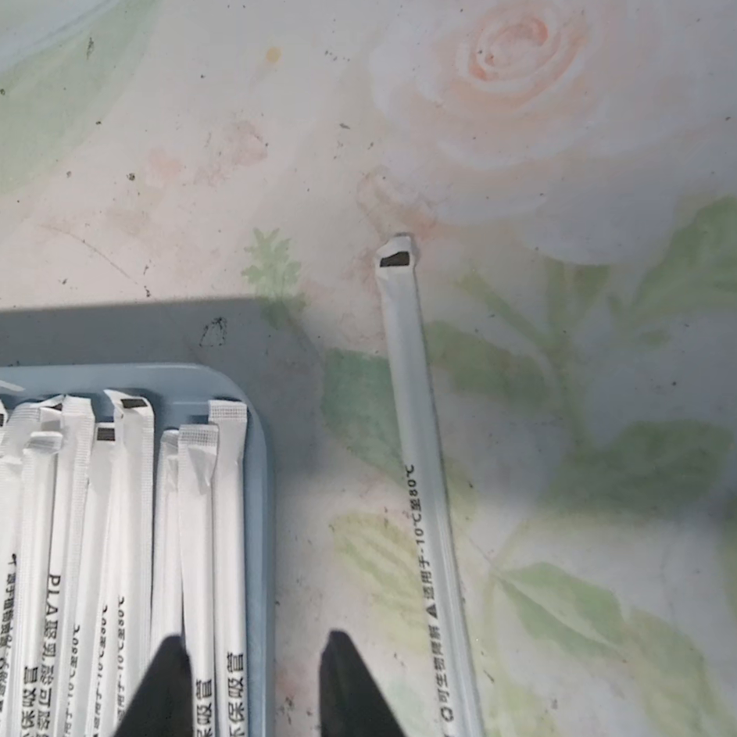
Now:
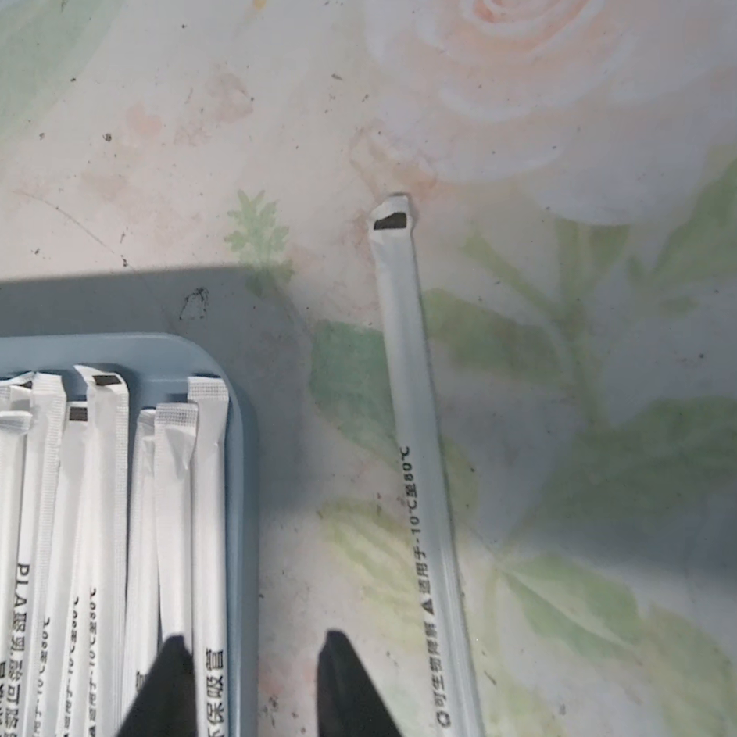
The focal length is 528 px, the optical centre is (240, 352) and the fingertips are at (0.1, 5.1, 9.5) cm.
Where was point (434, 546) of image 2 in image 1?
[436, 556]
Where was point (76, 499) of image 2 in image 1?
[105, 514]
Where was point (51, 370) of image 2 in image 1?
[80, 393]
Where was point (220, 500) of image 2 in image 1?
[239, 514]
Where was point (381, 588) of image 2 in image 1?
[389, 595]
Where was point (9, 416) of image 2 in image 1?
[41, 437]
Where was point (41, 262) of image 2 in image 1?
[68, 292]
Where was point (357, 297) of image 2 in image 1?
[364, 327]
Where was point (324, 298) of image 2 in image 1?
[334, 328]
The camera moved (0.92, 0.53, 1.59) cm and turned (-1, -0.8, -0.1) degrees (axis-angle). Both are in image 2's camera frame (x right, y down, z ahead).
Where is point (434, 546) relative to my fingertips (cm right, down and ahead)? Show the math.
In image 1: (436, 556)
Lens distortion: small
Without the rotation = (436, 556) rotated by (1, 0.8, 0.1) degrees = (443, 547)
Shift in x = 443 - 434 = 9 px, too small to triangulate
Estimated depth ~ 15.9 cm
Right of the camera ~ 5.8 cm
Down from the camera ~ 5.4 cm
Offset = (right, down, depth) - fingertips = (5.8, 5.4, 15.9) - (0.1, 5.1, 9.5) = (5.7, 0.3, 6.4) cm
Would the fingertips close on that exact spot? no
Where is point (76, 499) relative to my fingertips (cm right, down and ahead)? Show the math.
In image 1: (105, 514)
Lens distortion: small
Without the rotation = (105, 514) rotated by (1, 0.8, 0.1) degrees = (113, 503)
Shift in x = 113 - 76 = 37 px
Pixels from centre = 113 - 240 = -127 px
Depth = (focal length * move right - pixels from centre * move ahead) / shift = (528 * 0.92 - (-127) * 1.59) / 37 = (485.76 - (-201.93)) / 37 = 687.69 / 37 = 18.6 cm
Right of the camera ~ -5.8 cm
Down from the camera ~ 4.8 cm
Offset = (right, down, depth) - fingertips = (-5.8, 4.8, 18.6) - (0.1, 5.1, 9.5) = (-5.9, -0.3, 9.1) cm
Would the fingertips close on that exact spot? no
